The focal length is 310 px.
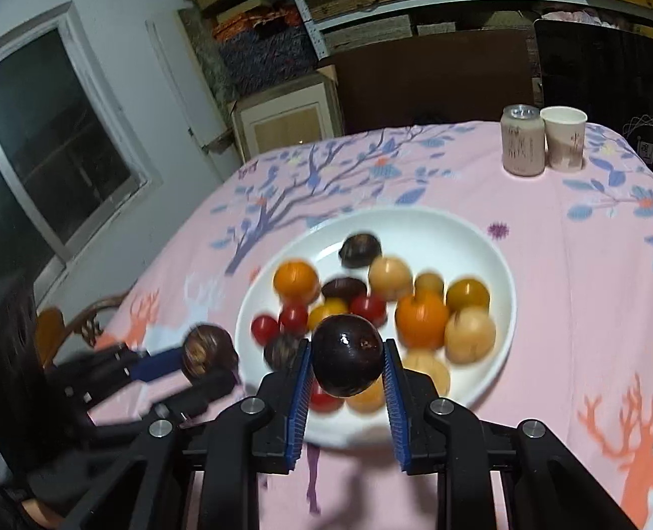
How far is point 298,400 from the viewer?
85mm

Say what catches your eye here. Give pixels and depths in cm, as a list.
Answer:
- dark round fruit (346,356): 10.3 cm

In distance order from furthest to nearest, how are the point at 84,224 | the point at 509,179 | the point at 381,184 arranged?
the point at 84,224, the point at 381,184, the point at 509,179

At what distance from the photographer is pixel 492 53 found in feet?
2.775

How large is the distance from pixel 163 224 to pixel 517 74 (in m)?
1.708

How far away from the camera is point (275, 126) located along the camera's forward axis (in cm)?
142.7

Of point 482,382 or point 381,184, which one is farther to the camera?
point 381,184

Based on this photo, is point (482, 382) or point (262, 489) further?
point (262, 489)

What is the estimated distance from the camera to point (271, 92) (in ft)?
4.489

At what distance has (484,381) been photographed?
0.175m

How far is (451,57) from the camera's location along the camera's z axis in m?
0.939

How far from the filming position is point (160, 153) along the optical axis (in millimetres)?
1294

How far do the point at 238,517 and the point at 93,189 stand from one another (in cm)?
163.4

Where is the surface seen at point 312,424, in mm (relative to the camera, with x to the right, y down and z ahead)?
(-12, 122, 214)

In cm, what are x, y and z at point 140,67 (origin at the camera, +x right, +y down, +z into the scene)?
(-92.3, -95.2, 106.2)

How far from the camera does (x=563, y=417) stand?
153 millimetres

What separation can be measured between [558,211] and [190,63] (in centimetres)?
173.5

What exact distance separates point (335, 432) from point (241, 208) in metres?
0.464
